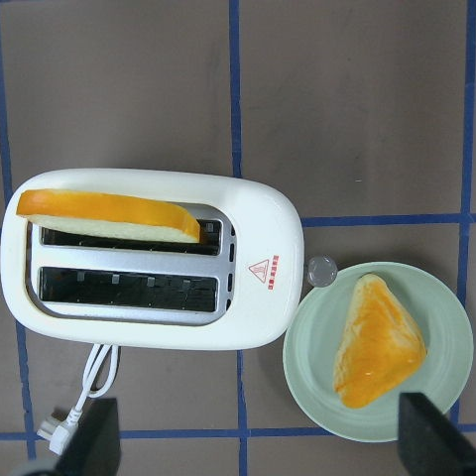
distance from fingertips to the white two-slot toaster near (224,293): 0.18 m
